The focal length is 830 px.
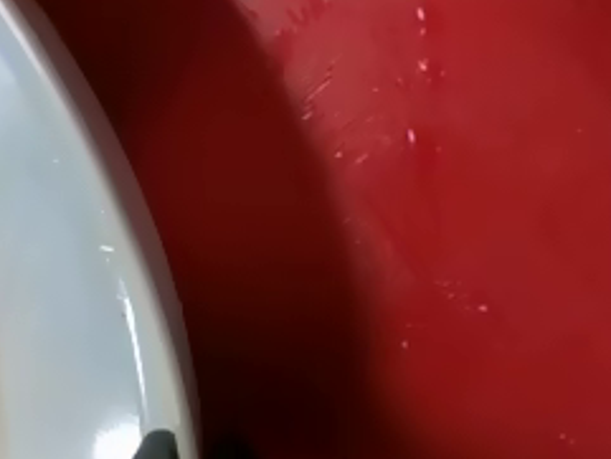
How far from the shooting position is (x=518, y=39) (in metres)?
0.081

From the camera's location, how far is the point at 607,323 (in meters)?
0.086

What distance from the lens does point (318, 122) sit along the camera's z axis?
8.8 cm

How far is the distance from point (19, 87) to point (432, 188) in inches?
1.91

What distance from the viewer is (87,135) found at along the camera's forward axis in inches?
3.61

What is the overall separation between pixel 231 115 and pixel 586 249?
0.127ft

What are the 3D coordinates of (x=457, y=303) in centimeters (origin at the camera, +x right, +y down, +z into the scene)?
(1.6, 0.8, 9.0)

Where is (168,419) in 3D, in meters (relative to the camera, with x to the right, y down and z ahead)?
(-0.016, 0.022, 0.097)

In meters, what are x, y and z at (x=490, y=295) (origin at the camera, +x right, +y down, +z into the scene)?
(0.019, 0.007, 0.089)

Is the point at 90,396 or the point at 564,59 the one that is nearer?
the point at 564,59

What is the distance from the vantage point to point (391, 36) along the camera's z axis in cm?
8.4

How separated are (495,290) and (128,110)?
4.5 cm

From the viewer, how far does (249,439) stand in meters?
0.101

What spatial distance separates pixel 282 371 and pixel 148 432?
0.018m

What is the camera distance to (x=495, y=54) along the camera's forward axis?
82 millimetres

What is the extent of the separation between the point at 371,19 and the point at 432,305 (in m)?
0.031

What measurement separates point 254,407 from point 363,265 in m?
0.023

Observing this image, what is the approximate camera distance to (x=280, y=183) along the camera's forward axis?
91 millimetres

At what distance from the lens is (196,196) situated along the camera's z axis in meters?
0.095
